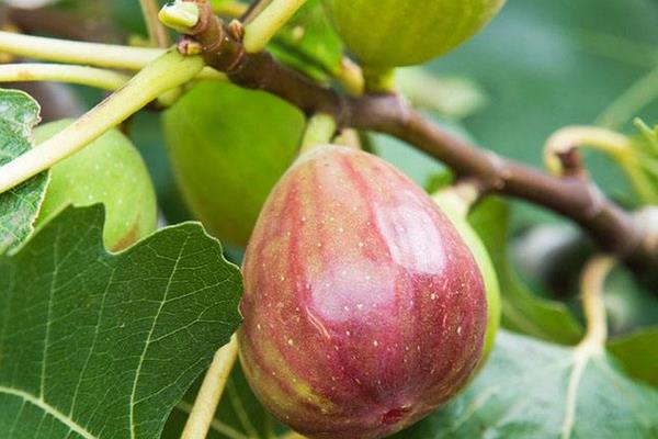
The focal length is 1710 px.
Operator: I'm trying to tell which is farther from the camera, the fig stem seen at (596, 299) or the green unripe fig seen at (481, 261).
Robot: the fig stem
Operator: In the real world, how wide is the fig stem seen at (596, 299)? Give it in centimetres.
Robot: approx. 0.5 centimetres
